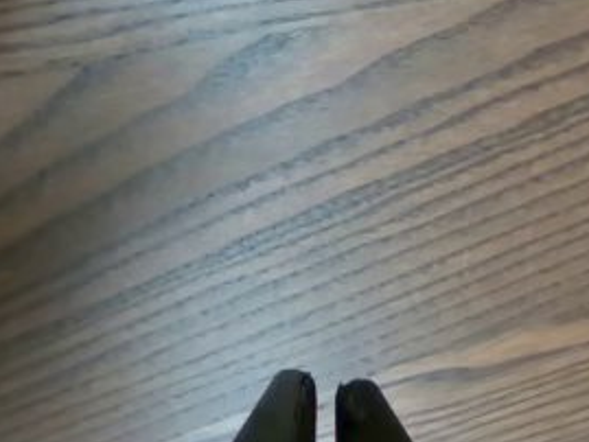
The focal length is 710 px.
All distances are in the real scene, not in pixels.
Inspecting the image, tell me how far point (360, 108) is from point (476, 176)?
4.8 centimetres

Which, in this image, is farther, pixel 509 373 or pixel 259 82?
pixel 509 373

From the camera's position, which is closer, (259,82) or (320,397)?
(259,82)

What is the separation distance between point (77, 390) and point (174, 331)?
3.3 centimetres

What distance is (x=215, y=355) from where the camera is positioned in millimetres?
228

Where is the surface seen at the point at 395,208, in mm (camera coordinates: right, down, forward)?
(32, -4, 225)

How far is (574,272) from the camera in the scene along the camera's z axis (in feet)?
0.837

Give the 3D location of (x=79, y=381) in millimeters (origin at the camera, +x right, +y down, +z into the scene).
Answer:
(-63, 47, 218)

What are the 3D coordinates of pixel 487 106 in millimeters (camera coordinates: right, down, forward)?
(61, -36, 220)

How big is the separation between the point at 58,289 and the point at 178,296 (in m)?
0.034

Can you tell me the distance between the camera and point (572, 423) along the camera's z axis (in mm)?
283

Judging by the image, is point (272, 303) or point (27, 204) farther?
point (272, 303)

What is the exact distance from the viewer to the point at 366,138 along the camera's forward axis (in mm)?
213

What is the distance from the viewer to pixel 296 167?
0.211 metres

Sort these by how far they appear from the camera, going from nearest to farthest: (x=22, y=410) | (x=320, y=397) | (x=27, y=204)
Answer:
1. (x=27, y=204)
2. (x=22, y=410)
3. (x=320, y=397)

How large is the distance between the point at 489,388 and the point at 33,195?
172 millimetres

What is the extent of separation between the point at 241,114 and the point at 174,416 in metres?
0.099

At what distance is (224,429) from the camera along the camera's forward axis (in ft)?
0.783

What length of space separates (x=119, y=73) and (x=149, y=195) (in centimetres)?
3.6

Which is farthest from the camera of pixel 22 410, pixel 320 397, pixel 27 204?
pixel 320 397

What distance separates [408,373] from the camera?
0.824 feet

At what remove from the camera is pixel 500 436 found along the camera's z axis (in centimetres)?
27.5

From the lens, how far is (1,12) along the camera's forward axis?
0.175m
